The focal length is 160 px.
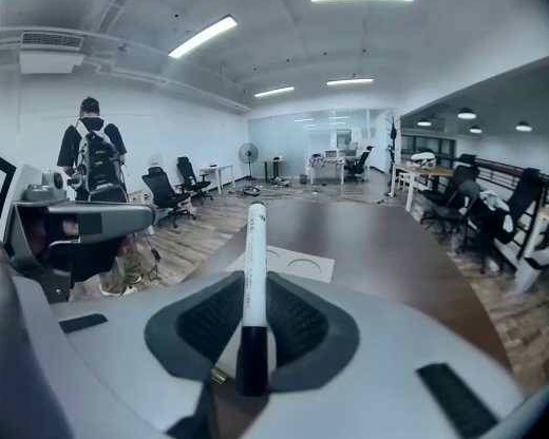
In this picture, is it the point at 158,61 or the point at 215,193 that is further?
the point at 215,193

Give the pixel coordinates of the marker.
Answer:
(253,250)

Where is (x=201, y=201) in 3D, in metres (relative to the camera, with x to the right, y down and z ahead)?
(-1.705, -0.406, 3.445)

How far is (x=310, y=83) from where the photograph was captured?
4017 millimetres

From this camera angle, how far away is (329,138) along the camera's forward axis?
465.7 cm

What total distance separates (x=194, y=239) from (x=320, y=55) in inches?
202.58

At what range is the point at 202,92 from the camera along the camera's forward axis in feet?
9.22

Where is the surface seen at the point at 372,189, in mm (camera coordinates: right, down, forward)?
(2519, -706, 3775)

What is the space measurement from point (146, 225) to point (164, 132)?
152.69 inches

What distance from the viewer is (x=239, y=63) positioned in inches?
118.44

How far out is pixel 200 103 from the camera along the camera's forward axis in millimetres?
3314

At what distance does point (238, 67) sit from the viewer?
3.17 m

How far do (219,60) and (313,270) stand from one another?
4946mm

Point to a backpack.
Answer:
(91,168)

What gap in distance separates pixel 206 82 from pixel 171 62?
1165 millimetres

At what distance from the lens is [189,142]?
10.966ft

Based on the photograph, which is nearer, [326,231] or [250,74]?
[326,231]

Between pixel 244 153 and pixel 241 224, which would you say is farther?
pixel 244 153

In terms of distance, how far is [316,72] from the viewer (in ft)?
12.00
